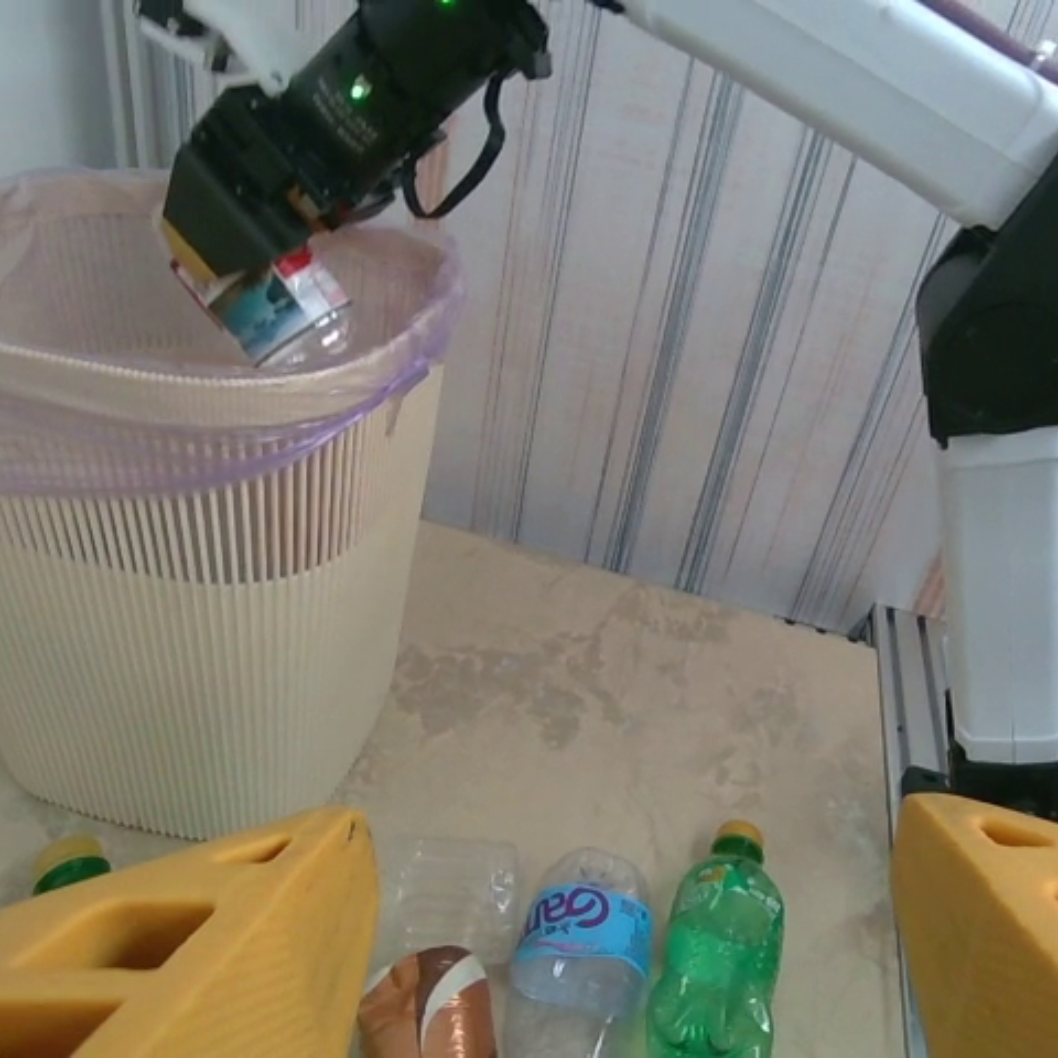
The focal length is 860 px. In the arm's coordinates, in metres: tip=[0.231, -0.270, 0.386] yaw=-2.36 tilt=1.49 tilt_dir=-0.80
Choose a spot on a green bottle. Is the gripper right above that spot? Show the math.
Green bottle: at (717, 957)
Spot straight below the gripper: below the picture
Gap right in the picture ≈ 0.102 m
Gap up in the picture ≈ 0.196 m
Picture right, in the arm's axes = (cos(yaw), sin(yaw)) = (cos(-2.36), sin(-2.36)) = (-0.710, -0.704)
Picture up, in the arm's axes = (-sin(yaw), cos(yaw)) = (0.704, -0.710)
Move = gap right · picture right + gap up · picture up = 0.102 · (-0.710, -0.704) + 0.196 · (0.704, -0.710) = (0.066, -0.211) m
New position = tip + move = (0.231, -0.270) + (0.066, -0.211) = (0.297, -0.481) m
Length of the move = √(0.066² + (-0.211)²) = 0.221 m
Lined up (within 0.02 m)? 0.221 ≥ 0.02, so no
